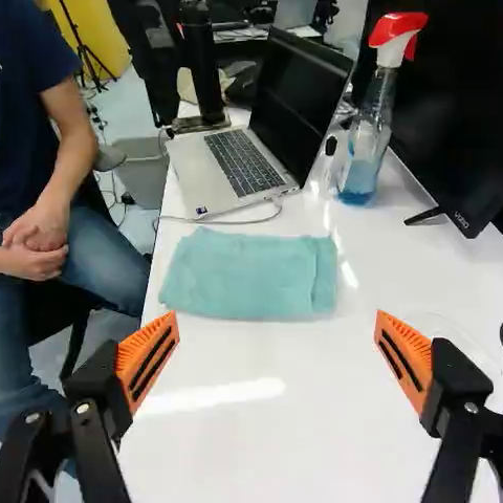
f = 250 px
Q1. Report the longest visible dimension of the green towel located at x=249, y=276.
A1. 24.3 cm

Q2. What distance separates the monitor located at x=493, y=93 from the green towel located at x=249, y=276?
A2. 38.5 cm

